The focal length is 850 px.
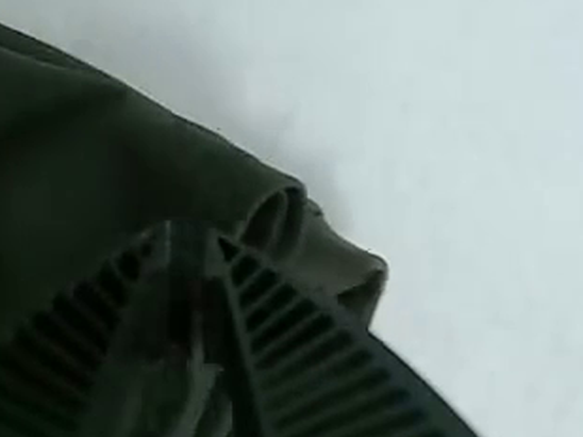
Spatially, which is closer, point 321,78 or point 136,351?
point 136,351

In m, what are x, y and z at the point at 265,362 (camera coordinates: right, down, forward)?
(-0.003, 0.017, 0.102)

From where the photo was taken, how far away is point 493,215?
0.201 meters

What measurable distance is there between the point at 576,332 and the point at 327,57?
0.280 ft

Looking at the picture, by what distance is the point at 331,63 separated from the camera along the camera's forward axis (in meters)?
0.196

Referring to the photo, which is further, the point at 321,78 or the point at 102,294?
the point at 321,78

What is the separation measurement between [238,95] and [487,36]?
2.34 inches

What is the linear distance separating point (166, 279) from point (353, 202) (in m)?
0.085

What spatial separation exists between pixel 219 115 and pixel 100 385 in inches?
4.21

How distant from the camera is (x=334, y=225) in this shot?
0.655 feet

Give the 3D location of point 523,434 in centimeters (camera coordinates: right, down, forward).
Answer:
(5.3, 4.9, 20.6)

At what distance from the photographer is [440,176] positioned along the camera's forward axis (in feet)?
0.655

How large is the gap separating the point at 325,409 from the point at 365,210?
0.107 metres

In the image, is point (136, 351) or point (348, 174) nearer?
point (136, 351)

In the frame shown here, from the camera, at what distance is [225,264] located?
0.399 ft

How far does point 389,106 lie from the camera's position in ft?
0.648

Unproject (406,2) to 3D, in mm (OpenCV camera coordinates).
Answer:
(27, -50, 196)

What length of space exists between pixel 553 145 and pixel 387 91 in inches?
1.58

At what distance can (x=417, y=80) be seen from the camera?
0.648 feet

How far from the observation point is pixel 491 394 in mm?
205

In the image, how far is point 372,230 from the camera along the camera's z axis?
0.657ft
